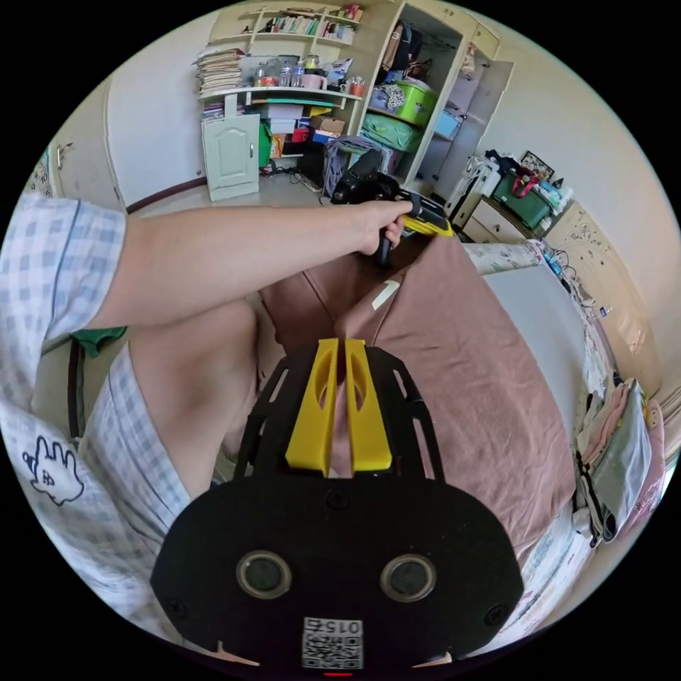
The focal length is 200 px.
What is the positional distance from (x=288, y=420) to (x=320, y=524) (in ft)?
0.13

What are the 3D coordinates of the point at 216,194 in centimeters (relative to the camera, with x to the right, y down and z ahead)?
(-102.7, -123.9, 115.5)

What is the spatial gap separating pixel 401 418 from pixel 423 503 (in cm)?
3.4

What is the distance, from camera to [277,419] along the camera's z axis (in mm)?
71

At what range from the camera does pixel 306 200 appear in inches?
54.57

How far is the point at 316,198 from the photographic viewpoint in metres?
1.42

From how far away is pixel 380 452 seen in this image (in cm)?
6.0

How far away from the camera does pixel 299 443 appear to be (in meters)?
0.06

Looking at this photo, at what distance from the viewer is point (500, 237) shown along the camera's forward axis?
1157mm

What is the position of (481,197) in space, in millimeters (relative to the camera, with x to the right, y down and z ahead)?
(1189, -1262, 1153)

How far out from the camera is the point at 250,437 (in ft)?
0.21

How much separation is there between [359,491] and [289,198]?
1885mm

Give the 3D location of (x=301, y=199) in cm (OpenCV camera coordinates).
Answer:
(-33.4, -122.1, 138.2)

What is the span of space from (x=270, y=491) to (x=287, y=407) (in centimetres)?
3.5

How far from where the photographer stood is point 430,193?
191.4 cm

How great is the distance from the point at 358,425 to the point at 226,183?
1.94 meters

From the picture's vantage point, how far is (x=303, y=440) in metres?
0.07
